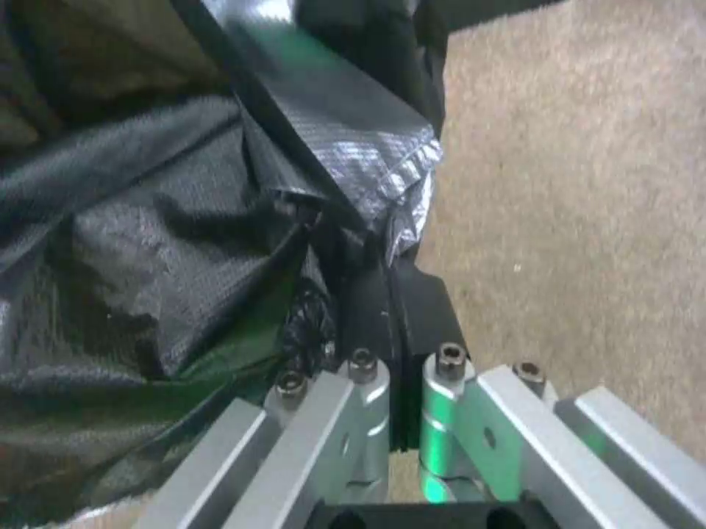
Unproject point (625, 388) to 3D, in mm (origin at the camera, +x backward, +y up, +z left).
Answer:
(-315, -83, -240)

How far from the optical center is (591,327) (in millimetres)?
339

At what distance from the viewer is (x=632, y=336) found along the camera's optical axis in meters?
0.33

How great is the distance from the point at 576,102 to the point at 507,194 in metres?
0.13

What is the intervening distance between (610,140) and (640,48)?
11.4 cm

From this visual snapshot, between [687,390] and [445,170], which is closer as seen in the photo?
[687,390]

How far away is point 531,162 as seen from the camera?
16.26 inches

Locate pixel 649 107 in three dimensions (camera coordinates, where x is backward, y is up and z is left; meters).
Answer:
(-0.401, 0.133, -0.333)

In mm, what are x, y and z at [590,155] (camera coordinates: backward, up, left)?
(-398, 92, -264)

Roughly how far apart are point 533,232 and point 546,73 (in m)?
0.18

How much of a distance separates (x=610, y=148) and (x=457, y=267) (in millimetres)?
200

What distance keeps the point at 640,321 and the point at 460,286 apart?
0.534 feet

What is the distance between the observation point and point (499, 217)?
0.40 m

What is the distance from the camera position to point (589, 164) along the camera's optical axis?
0.40m

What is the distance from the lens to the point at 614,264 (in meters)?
0.35

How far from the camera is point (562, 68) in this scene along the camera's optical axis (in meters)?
0.45

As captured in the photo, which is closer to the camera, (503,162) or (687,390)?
(687,390)

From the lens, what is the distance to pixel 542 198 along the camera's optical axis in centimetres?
39.4

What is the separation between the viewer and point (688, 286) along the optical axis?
0.33 metres

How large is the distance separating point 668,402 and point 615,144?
0.21 m
